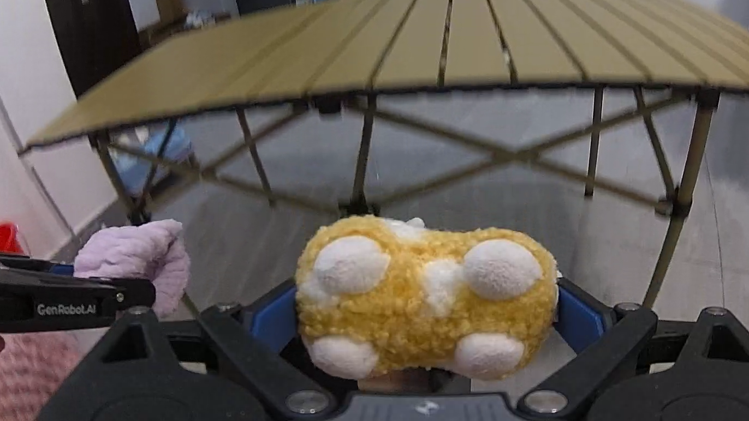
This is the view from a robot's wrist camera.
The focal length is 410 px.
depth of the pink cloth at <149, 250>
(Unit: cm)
21.1 cm
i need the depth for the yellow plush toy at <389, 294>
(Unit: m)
0.116 m
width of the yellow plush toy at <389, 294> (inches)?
1.7 in
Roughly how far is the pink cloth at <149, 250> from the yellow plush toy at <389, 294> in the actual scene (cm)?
19.0 cm
